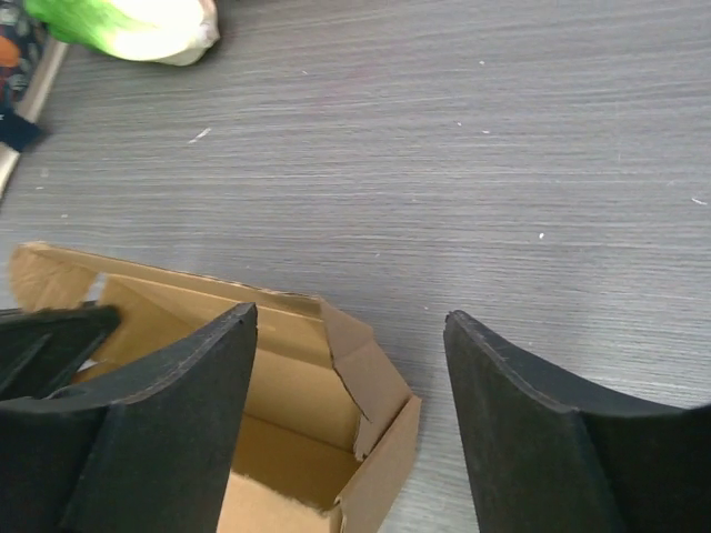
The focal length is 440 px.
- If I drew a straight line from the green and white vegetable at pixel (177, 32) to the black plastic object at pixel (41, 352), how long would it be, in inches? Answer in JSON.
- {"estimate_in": 11.5}
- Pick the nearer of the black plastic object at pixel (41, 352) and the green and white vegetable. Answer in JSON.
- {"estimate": "black plastic object"}
